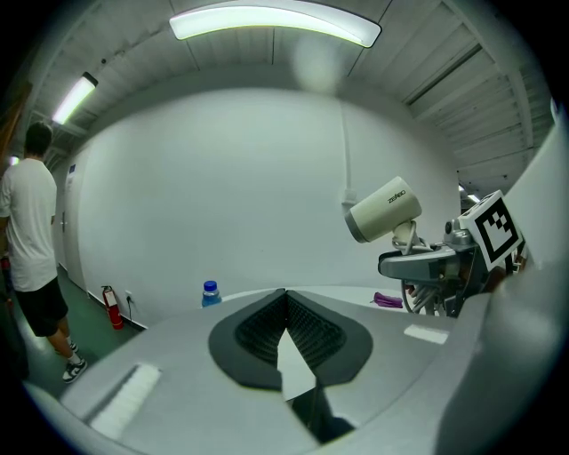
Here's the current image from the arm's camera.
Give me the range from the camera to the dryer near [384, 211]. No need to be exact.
16 cm.
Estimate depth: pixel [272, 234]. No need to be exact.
81 cm.
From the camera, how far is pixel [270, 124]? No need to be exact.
79 cm.
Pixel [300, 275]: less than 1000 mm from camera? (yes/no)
Yes.
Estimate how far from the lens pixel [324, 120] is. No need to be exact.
82 cm.
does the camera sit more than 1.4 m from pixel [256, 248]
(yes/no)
No.
